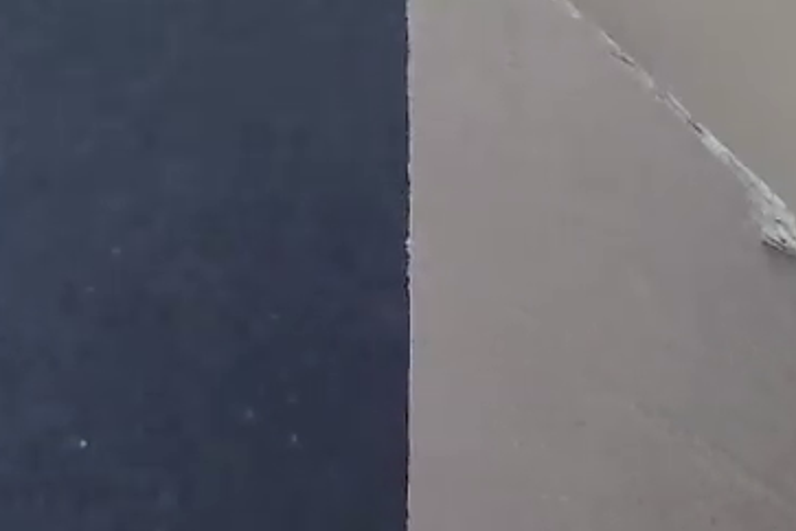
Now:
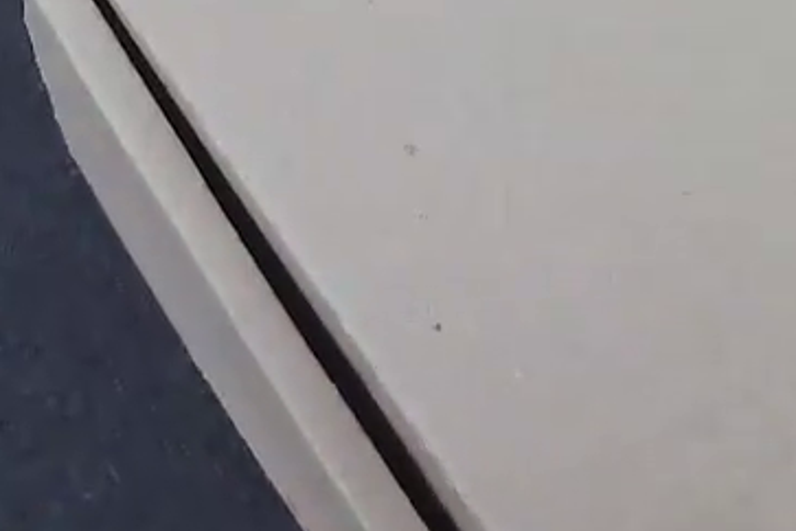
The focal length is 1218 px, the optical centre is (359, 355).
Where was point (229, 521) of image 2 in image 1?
out of view
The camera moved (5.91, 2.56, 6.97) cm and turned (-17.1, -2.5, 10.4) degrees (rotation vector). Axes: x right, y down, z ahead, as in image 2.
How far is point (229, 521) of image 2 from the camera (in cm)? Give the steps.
Match in image 1: out of view, so can't triangulate
Estimated depth ≈ 21.5 cm
